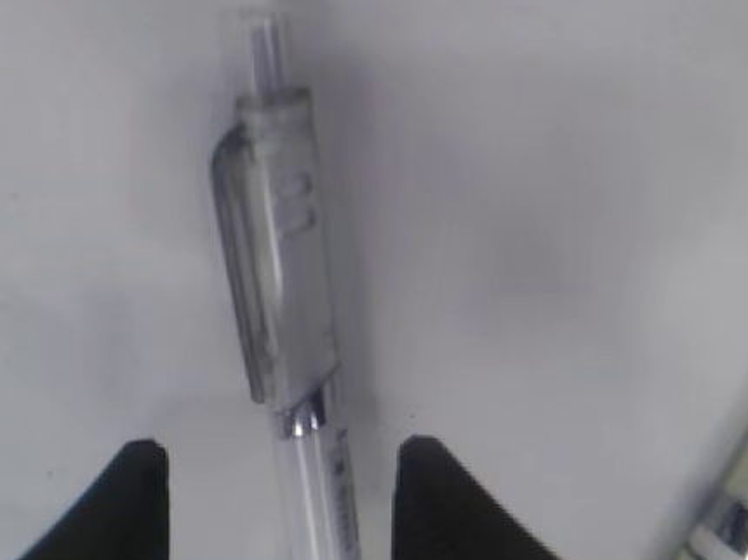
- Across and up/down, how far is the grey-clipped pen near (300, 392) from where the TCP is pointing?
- 0.3 centimetres right; 1.0 centimetres up
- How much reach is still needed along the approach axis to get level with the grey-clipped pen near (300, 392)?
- About 1.4 centimetres
